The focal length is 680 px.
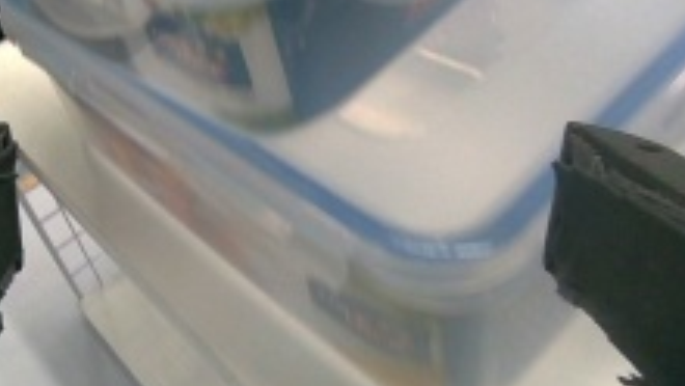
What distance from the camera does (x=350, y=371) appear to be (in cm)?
17.4

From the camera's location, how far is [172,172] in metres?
0.175

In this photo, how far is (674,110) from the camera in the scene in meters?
0.145

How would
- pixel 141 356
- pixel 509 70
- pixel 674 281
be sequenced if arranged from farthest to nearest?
pixel 141 356, pixel 509 70, pixel 674 281

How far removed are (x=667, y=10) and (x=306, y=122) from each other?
8.4 cm

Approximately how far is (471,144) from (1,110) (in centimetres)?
22.6

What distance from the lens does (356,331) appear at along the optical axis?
6.15 inches

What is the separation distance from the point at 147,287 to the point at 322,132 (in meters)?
0.097

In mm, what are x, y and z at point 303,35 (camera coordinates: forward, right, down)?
(122, -7, -29)

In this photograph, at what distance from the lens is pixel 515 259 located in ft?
0.396

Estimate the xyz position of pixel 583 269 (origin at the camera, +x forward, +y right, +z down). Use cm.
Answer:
(9.3, 3.0, 0.9)

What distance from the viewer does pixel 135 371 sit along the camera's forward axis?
1.297 ft

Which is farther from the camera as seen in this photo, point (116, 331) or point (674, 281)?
point (116, 331)

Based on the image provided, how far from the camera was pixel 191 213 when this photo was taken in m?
0.193

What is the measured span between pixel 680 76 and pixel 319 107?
7.1 cm

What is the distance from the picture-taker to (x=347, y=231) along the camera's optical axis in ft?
0.408

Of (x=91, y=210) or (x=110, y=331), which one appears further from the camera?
(x=110, y=331)

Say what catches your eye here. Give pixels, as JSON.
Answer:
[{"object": "larger clear lidded box", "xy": [499, 135]}]
